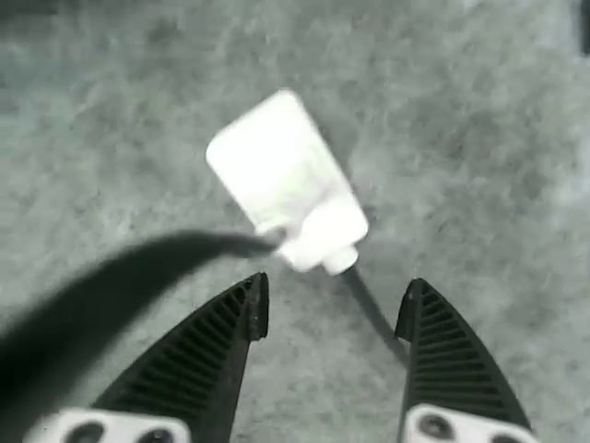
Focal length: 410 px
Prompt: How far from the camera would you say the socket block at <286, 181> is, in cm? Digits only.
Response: 13.4

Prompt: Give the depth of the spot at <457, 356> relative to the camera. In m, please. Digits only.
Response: 0.095

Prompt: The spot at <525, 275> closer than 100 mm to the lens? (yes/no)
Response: No

